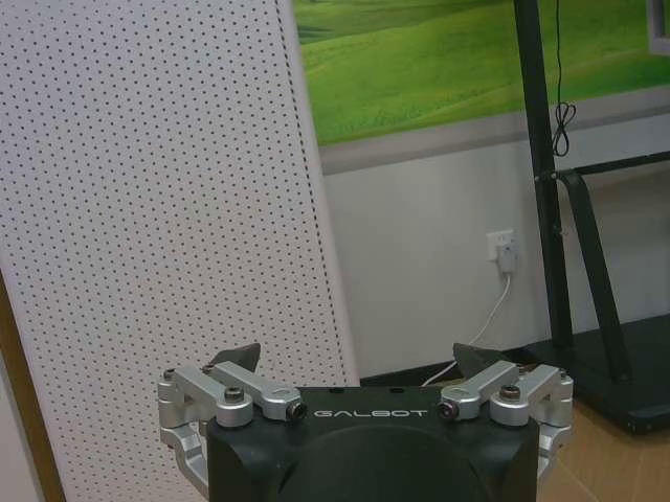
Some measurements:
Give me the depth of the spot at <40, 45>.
0.634 m
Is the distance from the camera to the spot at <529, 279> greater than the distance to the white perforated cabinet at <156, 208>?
yes
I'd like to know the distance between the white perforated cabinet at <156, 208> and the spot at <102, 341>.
0.247 m
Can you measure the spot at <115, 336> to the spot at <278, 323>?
0.277 m
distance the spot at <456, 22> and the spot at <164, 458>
1.299 m
